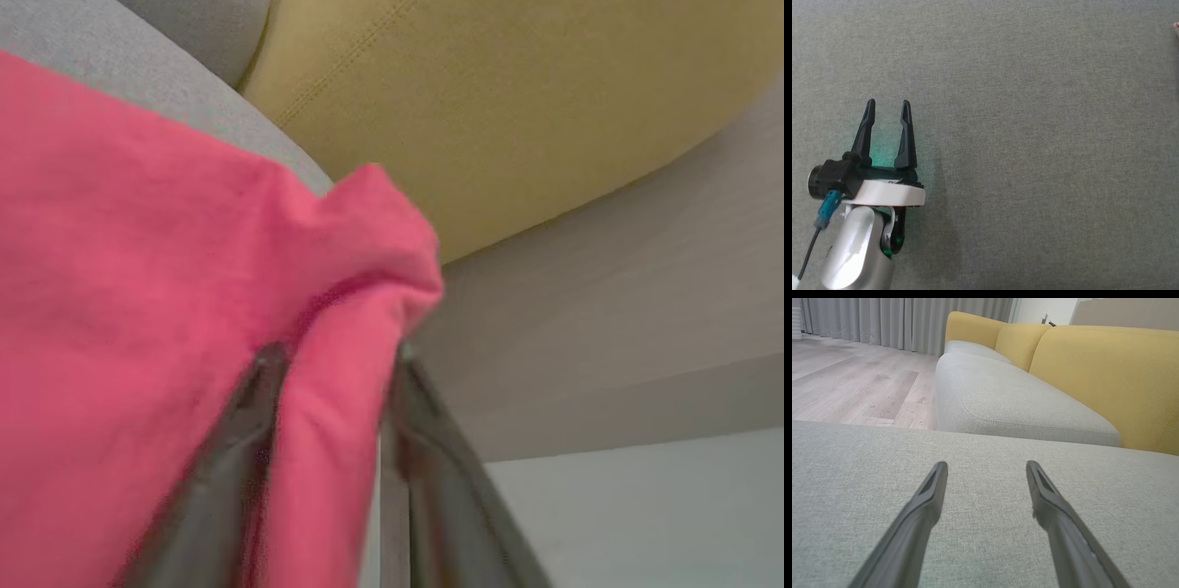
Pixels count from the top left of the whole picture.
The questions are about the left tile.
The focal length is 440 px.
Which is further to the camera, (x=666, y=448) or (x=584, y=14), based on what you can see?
(x=666, y=448)

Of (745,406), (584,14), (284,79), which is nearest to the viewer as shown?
(584,14)

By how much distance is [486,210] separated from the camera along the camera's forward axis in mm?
471

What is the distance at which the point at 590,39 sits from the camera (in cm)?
33.6

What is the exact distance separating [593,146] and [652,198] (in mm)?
100

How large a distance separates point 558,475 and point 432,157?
496mm

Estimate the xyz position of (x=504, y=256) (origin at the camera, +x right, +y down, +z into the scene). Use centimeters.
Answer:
(12.9, -4.3, 54.4)

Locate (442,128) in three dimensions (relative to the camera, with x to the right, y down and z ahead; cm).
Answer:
(4.0, -13.8, 38.7)

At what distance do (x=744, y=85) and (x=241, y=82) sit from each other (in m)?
0.432

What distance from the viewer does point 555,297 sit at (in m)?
0.490

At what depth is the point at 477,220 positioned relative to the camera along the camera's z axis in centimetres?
48.4

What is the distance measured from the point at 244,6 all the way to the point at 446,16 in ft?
0.660

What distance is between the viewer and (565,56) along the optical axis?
1.129ft

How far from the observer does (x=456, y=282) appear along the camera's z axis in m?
0.572

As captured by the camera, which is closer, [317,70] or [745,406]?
[317,70]

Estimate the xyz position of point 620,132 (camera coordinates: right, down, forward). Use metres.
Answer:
(0.189, -0.135, 0.405)

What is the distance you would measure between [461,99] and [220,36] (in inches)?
8.86

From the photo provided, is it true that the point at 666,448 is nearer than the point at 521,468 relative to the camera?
Yes

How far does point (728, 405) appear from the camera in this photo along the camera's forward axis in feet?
1.522

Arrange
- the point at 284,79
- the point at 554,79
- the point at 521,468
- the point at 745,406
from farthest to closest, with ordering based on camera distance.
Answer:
the point at 521,468 > the point at 745,406 > the point at 284,79 > the point at 554,79

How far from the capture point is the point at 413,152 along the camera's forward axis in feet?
1.332

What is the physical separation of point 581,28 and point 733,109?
0.178 metres

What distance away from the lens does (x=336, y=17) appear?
0.365 metres
